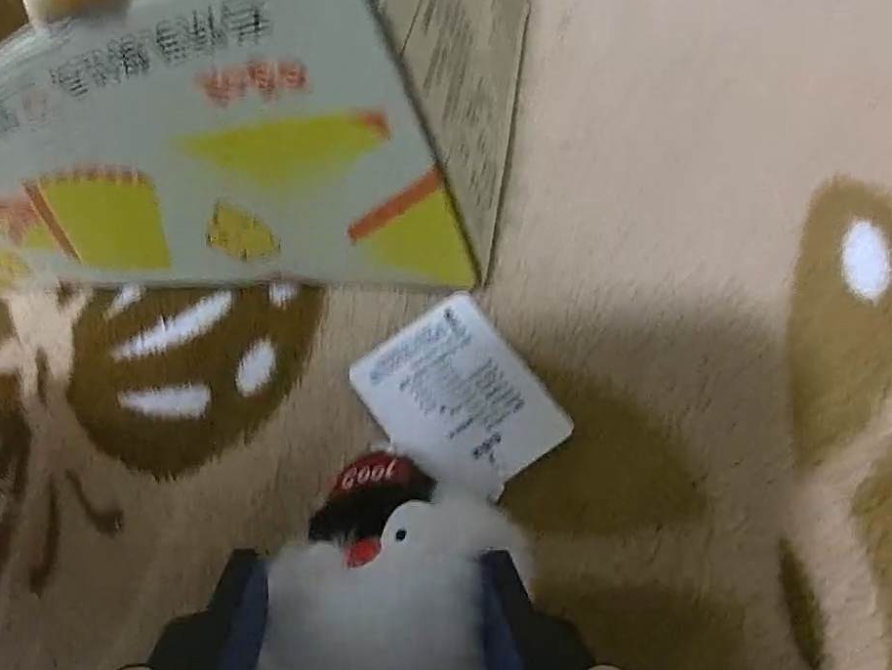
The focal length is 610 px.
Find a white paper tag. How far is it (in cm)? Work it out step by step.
Location: (450, 393)
Edge pixels: (400, 332), (516, 473)
Apparent size = sqrt((516 - 400)^2 + (473 - 332)^2) = 183 px
Real size ≈ 4.9 cm
Distance = focal length * real size / apparent size = 610 * 4.9 / 183 = 16.3 cm
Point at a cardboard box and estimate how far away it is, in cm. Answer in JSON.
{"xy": [304, 110], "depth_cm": 10.9}
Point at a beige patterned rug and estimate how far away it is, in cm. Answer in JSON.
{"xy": [824, 273], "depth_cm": 13.1}
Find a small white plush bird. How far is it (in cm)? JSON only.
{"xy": [374, 604], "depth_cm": 11.1}
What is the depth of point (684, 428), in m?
0.135
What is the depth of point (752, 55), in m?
0.163
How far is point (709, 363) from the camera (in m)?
0.137
